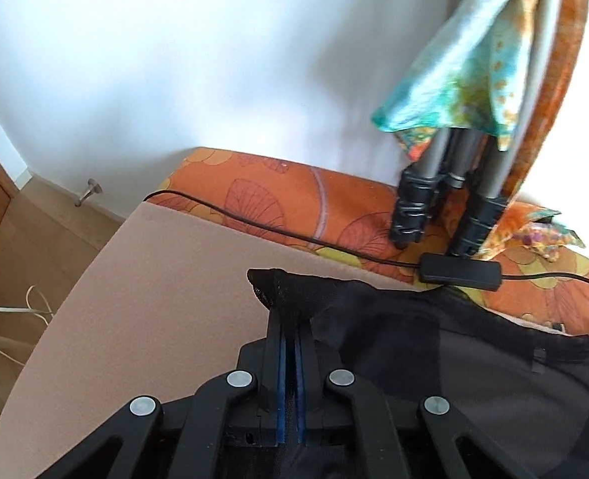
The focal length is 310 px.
distance from camera to the point at <239, 433> ... 6 centimetres
distance from camera to the point at <179, 431> ... 6 centimetres
distance from camera to the point at <467, 366> ... 17 centimetres
distance from camera to the point at <308, 237> ... 24 centimetres
